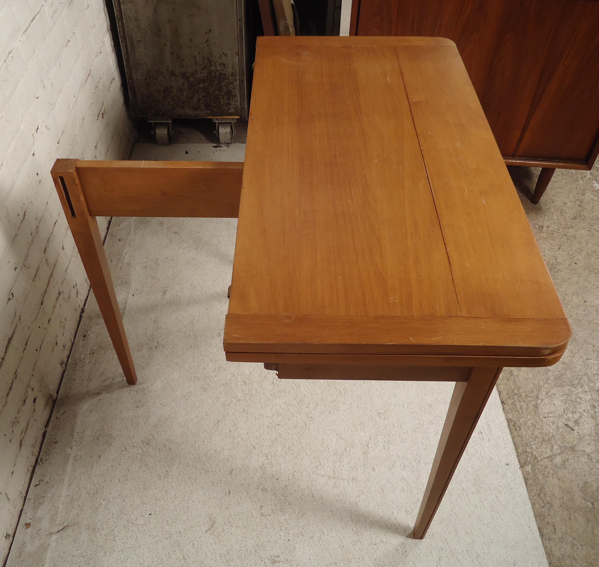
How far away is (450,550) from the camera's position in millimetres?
1148

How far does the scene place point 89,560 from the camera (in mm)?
1106

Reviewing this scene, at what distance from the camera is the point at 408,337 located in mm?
653

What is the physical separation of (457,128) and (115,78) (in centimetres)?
157

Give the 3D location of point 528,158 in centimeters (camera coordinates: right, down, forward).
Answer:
(86, -47, 192)

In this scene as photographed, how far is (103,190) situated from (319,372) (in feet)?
1.93

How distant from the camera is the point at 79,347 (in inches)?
59.7

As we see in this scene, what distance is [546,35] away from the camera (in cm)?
160

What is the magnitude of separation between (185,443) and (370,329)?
0.84 m

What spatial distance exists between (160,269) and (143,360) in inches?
14.8

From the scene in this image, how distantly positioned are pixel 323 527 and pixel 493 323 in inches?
29.5

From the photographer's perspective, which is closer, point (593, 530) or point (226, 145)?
point (593, 530)

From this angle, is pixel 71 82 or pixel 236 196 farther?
pixel 71 82

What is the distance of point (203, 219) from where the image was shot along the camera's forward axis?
1.99 m

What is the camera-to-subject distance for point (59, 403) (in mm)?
1382

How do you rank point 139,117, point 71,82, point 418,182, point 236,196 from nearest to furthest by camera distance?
point 418,182, point 236,196, point 71,82, point 139,117

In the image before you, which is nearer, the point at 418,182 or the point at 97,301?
the point at 418,182

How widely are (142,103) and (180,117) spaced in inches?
6.4

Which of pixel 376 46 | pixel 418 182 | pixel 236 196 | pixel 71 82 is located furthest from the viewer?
pixel 71 82

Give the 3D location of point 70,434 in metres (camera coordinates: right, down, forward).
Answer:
(-0.59, 0.39, 1.32)

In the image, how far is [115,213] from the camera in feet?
3.50

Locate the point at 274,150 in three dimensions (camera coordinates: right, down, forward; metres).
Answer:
(-0.05, -0.25, 0.94)

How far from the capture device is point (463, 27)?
1.61 m
